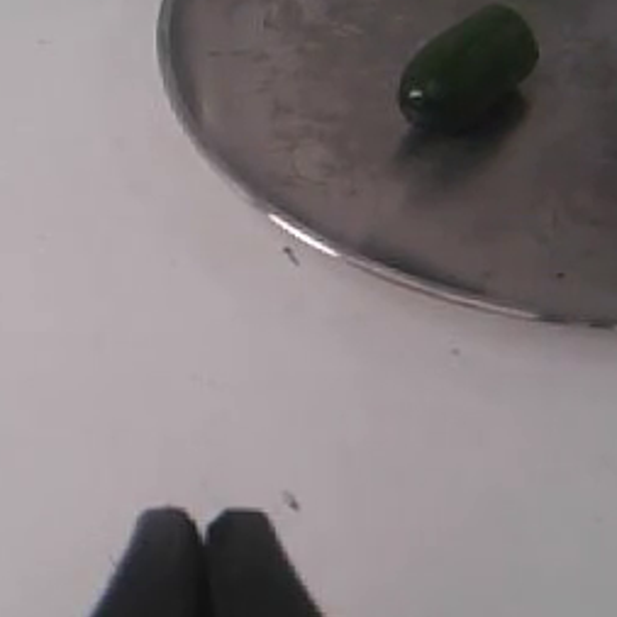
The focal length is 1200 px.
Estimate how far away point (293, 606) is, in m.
0.093
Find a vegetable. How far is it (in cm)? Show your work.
Location: (474, 62)
Edge pixels: (437, 37), (496, 102)
Apparent size = √((496 − 437)² + (102 − 37)²) = 88 px
Actual size ≈ 2.4 cm
Depth = focal length × actual size ÷ apparent size = 1200 × 2.4 ÷ 88 = 32.7 cm
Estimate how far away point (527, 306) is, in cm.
27.7
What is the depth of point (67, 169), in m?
0.334
